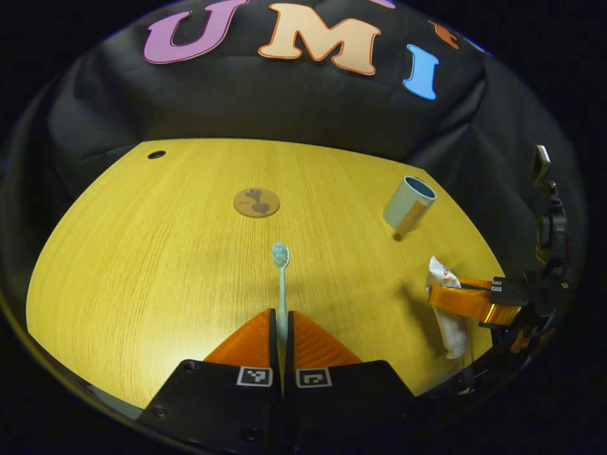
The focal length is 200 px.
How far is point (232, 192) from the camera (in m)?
0.368
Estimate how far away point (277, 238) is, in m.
0.293
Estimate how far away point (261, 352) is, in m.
0.086
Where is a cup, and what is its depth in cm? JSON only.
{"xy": [413, 198], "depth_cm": 29.4}
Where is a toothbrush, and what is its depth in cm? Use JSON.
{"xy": [281, 254], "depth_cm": 16.9}
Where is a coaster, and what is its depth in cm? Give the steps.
Location: (255, 203)
Edges: (233, 202), (279, 202)
Size in the image = 279 − 233 = 46 px
True size ≈ 8.2 cm
Depth = focal length × true size / size in the image = 200 × 8.2 / 46 = 35.7 cm
